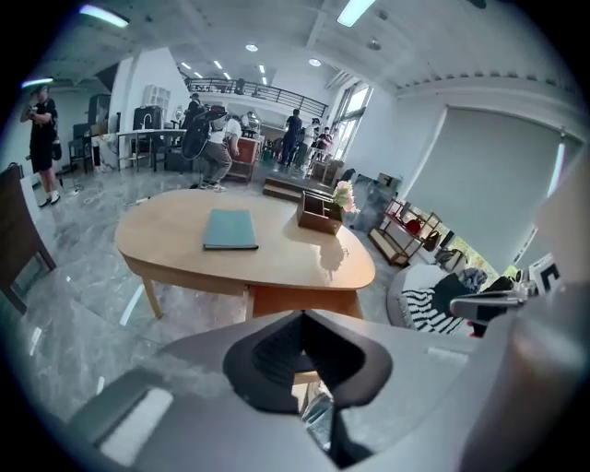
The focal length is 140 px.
Tell me the distance between the table at (277, 248) and the surface at (419, 182). Tell me briefly.

Looks like 7.5 ft.

So how far away from us is the table at (277, 248) in this picture? Tell me briefly.

1.4 ft.

Is the surface at (419, 182) at less than 3 ft from the camera? (Y/N)

N

Quick check: how far is the surface at (289, 167) from the surface at (278, 175)? Tell me briefly.

About 4.7 ft, straight-line.

